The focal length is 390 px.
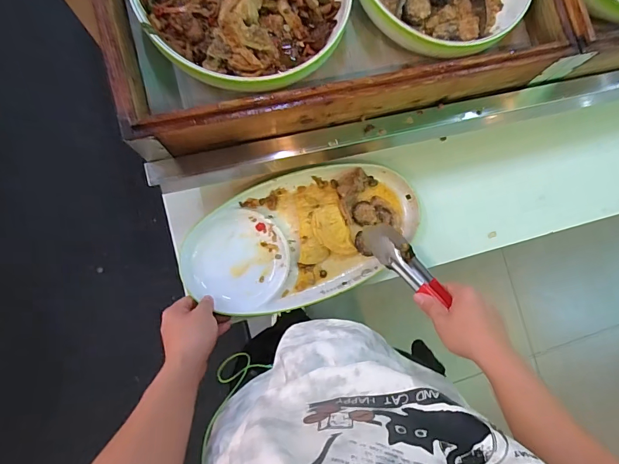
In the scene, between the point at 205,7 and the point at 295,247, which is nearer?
the point at 205,7

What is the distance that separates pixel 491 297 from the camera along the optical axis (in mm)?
1301

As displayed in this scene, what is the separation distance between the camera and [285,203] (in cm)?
61.8

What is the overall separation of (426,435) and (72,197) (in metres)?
1.99

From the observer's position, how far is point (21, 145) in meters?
1.70

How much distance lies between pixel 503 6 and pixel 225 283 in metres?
0.56

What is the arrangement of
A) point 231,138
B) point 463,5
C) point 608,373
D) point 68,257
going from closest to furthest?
point 231,138
point 463,5
point 608,373
point 68,257

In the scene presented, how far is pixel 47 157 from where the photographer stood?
1784 mm

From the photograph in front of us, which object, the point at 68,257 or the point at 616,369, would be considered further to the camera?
the point at 68,257

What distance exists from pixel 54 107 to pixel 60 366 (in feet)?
3.49

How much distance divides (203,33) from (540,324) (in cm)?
152.0

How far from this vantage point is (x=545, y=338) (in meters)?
1.42

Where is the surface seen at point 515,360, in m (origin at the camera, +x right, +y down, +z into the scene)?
(0.222, 0.139, 0.402)

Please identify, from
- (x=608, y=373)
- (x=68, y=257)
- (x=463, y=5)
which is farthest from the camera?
(x=68, y=257)

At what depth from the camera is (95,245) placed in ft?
6.54

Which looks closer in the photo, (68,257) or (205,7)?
(205,7)

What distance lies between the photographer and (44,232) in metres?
1.81

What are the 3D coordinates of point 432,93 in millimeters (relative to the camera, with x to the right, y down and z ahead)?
(161, -179, 495)

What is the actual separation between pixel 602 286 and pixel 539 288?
22.4 centimetres

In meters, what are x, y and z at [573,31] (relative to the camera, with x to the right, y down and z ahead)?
(0.340, -0.259, 0.474)

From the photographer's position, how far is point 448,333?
452mm

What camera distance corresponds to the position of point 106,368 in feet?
5.64

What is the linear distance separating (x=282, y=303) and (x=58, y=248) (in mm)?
1607
